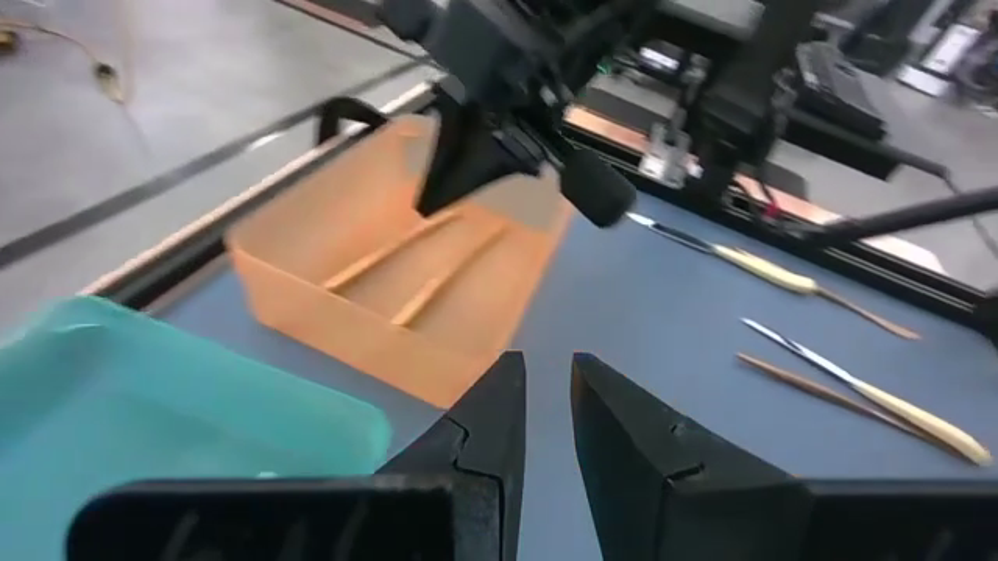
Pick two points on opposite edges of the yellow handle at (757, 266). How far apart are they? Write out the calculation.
True size: about 11.7 cm
Endpoints: (712, 248), (816, 291)
Size in pixels = sqrt((816 - 712)^2 + (291 - 248)^2) = 113 px
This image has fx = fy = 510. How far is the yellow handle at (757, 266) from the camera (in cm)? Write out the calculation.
Depth = focal length * true size / size in pixels = 510 * 11.7 / 113 = 52.8 cm
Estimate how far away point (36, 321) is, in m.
0.244
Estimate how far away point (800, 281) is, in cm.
54.7
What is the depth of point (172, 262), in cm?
34.7
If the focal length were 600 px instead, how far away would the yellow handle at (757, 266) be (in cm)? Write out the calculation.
Depth = focal length * true size / size in pixels = 600 * 11.7 / 113 = 62.1 cm
